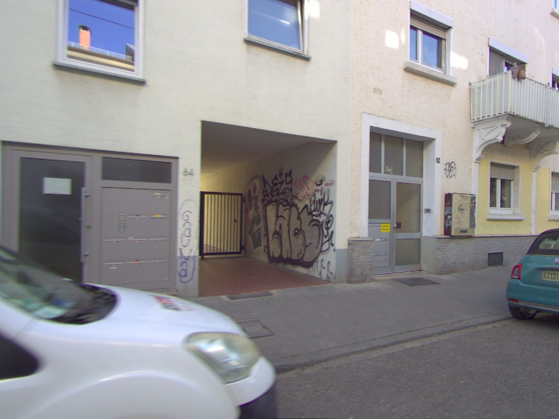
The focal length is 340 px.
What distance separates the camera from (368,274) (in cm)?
724

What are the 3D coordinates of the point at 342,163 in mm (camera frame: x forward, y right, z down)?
(7063, 1309, -920)

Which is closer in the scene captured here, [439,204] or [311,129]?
[311,129]

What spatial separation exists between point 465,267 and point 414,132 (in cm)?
374

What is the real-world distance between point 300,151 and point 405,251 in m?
3.80

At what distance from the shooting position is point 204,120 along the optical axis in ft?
19.2

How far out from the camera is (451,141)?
8.70 meters

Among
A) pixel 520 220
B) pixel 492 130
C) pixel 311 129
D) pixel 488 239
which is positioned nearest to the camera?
pixel 311 129

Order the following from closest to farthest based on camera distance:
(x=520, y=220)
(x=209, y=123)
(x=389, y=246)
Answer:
(x=209, y=123) → (x=389, y=246) → (x=520, y=220)

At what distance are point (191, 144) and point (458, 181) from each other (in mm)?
6921

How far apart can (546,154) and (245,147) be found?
10181 millimetres

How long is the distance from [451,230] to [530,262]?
3.27 m

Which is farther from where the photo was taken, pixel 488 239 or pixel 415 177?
pixel 488 239

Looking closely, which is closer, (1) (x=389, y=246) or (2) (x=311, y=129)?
(2) (x=311, y=129)

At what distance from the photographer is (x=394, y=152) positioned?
31.5 ft

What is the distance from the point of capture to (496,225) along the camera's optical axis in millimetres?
9818

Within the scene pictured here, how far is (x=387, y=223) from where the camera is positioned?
810 centimetres

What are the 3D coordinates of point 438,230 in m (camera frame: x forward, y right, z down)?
(8.54, 4.06, 0.51)

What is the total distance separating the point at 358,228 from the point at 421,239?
7.79 ft

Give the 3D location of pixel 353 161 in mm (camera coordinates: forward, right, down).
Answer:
(7197, 1567, -974)

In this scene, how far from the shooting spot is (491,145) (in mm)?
9688

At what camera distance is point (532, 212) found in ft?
35.3

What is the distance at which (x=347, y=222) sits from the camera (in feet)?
23.4
